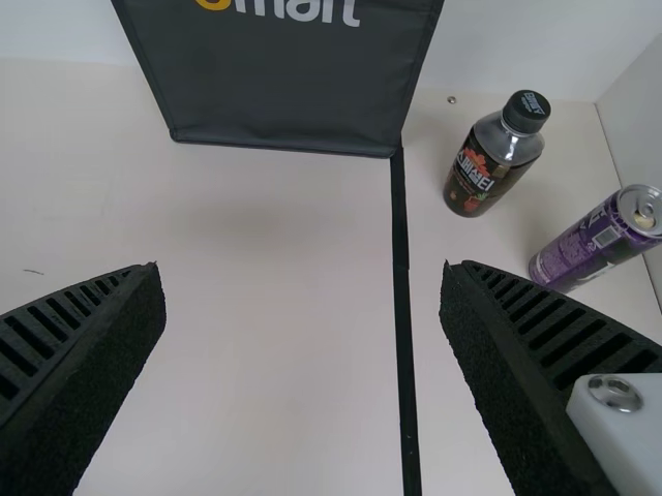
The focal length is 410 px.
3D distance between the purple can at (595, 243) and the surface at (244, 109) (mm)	397
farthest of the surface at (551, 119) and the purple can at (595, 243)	surface at (551, 119)
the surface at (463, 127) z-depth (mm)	578
